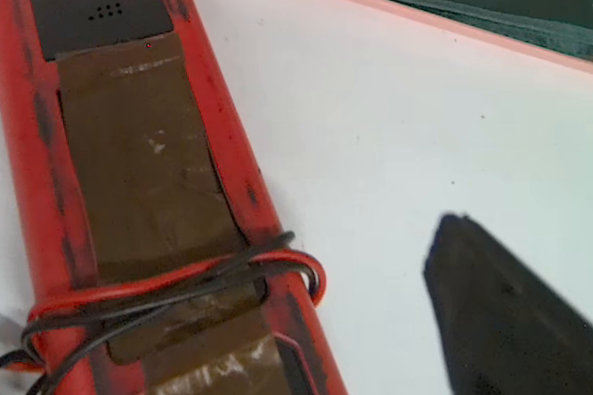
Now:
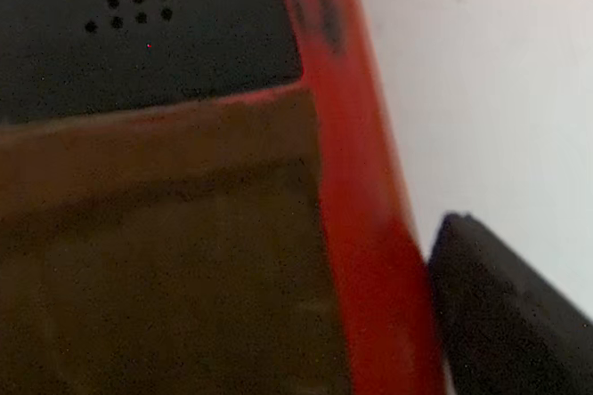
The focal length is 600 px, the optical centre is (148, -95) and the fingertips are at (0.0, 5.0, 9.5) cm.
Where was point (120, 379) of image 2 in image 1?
[117, 137]
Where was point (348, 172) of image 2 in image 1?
[195, 60]
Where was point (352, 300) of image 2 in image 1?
[202, 105]
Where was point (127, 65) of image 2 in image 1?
[107, 30]
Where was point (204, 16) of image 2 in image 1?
[134, 12]
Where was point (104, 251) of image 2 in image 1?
[105, 94]
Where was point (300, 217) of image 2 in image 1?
[180, 78]
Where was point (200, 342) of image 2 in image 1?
[145, 123]
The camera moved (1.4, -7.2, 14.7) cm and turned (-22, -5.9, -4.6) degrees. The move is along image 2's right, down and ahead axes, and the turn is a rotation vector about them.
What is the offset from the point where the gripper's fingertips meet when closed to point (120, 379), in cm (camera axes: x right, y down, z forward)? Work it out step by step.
Same point in image 1: (117, 137)
Lens distortion: small
Without the rotation = (117, 137) rotated by (22, 5.9, 4.6) degrees = (171, -105)
Shift in y = -105 - 379 = -484 px
Pixels from centre = -105 - (-95) = -10 px
Depth = (focal length * move down - pixels from centre * move ahead) / shift = (600 * (-7.2) - (-10) * 14.7) / (-484) = (-4320 - (-147)) / (-484) = -4173 / (-484) = 8.6 cm
Right of the camera ≈ -0.4 cm
Down from the camera ≈ 6.4 cm
From the fingertips = (right, down, depth) - fingertips = (-0.4, 6.4, 8.6) - (0.0, 5.0, 9.5) = (-0.4, 1.4, -0.9) cm
Between the fingers? yes
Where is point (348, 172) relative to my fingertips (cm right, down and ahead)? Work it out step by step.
Same point in image 1: (195, 60)
Lens distortion: small
Without the rotation = (195, 60) rotated by (22, 5.9, 4.6) degrees = (253, -168)
Shift in y = -168 - 172 = -340 px
Pixels from centre = -168 - (-95) = -73 px
Depth = (focal length * move down - pixels from centre * move ahead) / shift = (600 * (-7.2) - (-73) * 14.7) / (-340) = (-4320 - (-1073.1)) / (-340) = -3246.9 / (-340) = 9.5 cm
Right of the camera ≈ 3.2 cm
Down from the camera ≈ 4.0 cm
From the fingertips = (right, down, depth) - fingertips = (3.2, 4.0, 9.5) - (0.0, 5.0, 9.5) = (3.2, -1.0, 0.0) cm
Between the fingers? maybe
